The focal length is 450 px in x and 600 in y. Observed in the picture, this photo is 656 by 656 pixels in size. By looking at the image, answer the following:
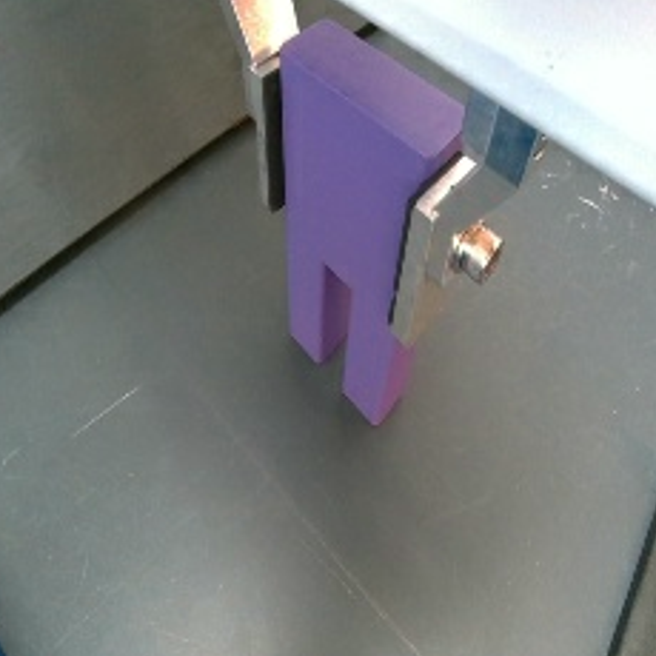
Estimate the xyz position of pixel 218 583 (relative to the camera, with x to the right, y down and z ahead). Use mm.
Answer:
(-38, 67, 153)

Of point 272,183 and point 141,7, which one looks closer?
point 272,183

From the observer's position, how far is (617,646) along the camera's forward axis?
147 millimetres

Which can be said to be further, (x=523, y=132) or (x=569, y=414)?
(x=569, y=414)

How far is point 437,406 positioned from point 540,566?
0.189ft

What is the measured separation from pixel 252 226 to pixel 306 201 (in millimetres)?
85

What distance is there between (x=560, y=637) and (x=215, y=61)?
0.854 ft

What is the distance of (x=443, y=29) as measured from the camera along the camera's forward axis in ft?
0.259

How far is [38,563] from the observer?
153 mm

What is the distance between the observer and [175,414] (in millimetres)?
182

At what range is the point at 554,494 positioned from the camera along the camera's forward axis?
6.86 inches

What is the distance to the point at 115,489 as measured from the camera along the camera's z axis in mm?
167

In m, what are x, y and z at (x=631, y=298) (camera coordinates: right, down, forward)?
(0.150, -0.011, 0.223)

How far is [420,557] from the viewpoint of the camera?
16.1cm

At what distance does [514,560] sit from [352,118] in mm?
129

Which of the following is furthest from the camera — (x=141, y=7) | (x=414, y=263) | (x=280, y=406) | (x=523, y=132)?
(x=141, y=7)

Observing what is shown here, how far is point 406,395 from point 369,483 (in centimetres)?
3.5

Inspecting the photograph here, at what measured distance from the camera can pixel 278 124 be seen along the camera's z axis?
0.485 feet

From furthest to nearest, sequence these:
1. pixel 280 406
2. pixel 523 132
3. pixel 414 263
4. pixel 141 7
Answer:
pixel 141 7 → pixel 280 406 → pixel 414 263 → pixel 523 132

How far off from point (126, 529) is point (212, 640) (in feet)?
0.146

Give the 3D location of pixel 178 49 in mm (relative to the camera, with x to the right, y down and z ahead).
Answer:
(-81, -113, 239)

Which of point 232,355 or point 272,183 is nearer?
point 272,183

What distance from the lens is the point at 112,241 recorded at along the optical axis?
0.737 ft
